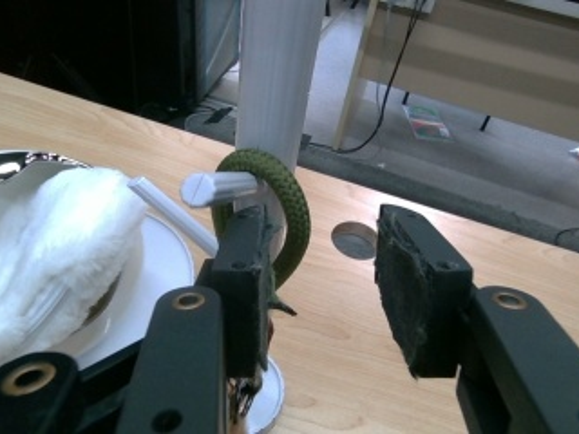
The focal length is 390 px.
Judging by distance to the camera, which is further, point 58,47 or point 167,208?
point 58,47

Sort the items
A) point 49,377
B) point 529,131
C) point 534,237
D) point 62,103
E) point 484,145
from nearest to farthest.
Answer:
point 49,377
point 62,103
point 534,237
point 484,145
point 529,131

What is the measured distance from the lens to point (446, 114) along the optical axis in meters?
2.012

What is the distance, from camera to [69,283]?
0.576 ft

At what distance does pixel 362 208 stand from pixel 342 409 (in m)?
0.208

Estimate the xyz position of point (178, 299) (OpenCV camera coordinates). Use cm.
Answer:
(-2.0, 1.5, 7.0)

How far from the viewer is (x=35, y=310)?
0.170m

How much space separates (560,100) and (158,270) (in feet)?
4.619

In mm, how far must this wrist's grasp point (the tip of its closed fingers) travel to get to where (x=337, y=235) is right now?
280

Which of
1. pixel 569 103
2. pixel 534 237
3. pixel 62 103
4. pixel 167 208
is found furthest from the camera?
pixel 534 237

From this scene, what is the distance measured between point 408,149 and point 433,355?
1.740 metres

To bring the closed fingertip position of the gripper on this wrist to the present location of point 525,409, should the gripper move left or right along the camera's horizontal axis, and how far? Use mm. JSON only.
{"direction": "right", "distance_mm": 22}

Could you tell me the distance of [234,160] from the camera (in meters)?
0.096

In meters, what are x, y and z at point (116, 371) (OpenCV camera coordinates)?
(-0.029, 0.026, 0.065)

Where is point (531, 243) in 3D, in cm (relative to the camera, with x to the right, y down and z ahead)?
(25.3, 2.7, 40.7)

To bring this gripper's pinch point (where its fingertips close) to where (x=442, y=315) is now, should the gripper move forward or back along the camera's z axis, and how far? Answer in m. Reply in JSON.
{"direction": "back", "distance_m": 0.036}

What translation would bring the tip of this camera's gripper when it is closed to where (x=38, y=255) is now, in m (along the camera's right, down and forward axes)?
(-0.120, 0.009, 0.060)

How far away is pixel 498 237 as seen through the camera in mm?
406

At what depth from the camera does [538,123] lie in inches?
51.66

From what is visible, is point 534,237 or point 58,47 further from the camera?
point 534,237

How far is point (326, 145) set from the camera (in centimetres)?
165.2

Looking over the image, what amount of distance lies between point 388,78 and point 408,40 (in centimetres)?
14.1

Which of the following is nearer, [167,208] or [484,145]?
[167,208]

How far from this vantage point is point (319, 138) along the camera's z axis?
1.684 meters

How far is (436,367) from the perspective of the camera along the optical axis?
0.080 m

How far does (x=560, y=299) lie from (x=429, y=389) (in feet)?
0.574

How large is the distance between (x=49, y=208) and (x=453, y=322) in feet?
0.650
